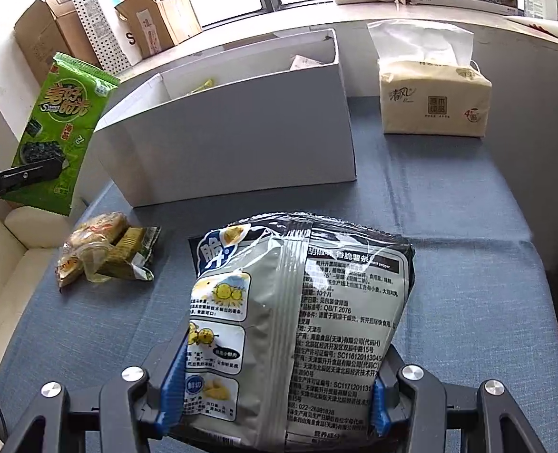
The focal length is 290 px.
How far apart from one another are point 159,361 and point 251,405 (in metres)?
0.03

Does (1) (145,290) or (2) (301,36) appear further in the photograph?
(2) (301,36)

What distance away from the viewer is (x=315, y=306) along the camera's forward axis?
0.282 ft

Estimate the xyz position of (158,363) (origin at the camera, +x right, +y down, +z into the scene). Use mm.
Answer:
(-37, 41, 76)

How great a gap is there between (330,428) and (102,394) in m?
0.07

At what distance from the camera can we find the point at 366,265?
3.68 inches

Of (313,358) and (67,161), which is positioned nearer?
(313,358)

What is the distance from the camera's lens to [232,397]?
0.256 ft

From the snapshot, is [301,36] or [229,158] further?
[301,36]

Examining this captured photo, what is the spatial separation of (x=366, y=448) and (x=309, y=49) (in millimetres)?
431

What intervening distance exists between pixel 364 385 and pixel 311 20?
0.50 m

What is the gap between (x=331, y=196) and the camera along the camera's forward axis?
0.899 feet

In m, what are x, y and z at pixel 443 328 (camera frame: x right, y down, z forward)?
(0.108, 0.065, 0.161)

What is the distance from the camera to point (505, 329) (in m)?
0.14

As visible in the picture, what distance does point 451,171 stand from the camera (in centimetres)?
25.8

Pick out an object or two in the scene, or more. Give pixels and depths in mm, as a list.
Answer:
- blue tablecloth (442, 245): 204 mm
- tissue pack (432, 98): 272 mm

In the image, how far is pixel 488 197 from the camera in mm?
223

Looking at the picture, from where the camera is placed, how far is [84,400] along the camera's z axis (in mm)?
59
